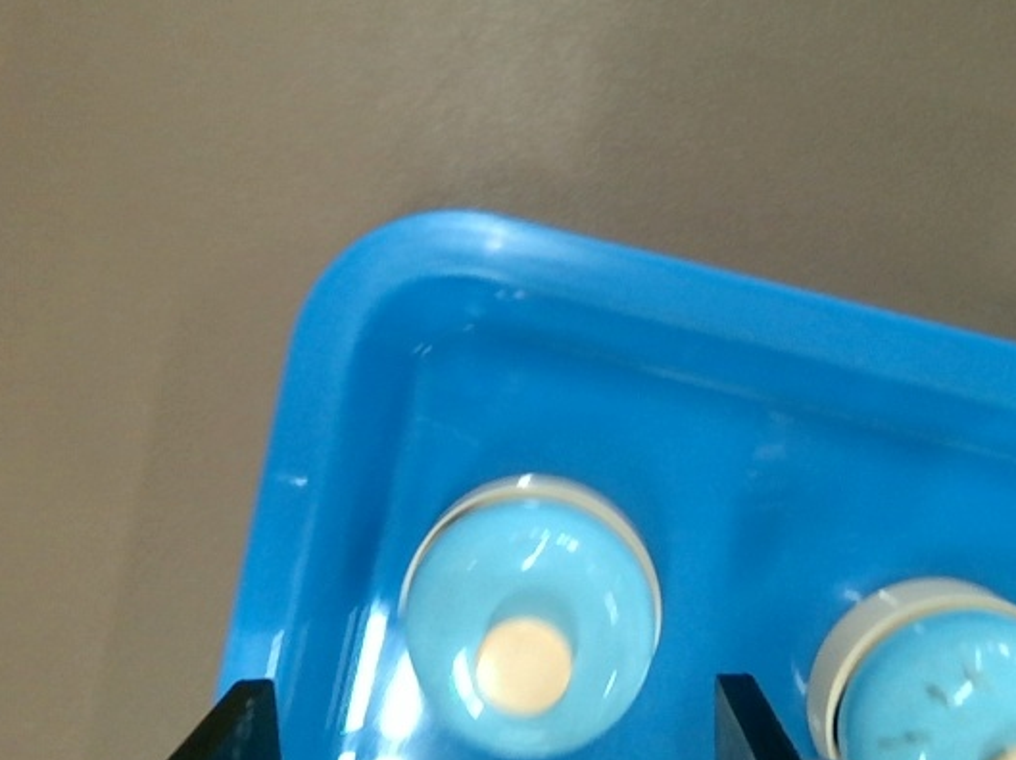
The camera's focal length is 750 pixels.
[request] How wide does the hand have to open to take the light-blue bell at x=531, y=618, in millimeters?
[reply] approximately 57 millimeters
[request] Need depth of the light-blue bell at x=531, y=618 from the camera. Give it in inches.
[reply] approximately 6.0 inches
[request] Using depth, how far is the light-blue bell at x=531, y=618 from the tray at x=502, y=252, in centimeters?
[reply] approximately 7.6 centimeters
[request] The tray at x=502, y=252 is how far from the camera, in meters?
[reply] approximately 0.155 meters
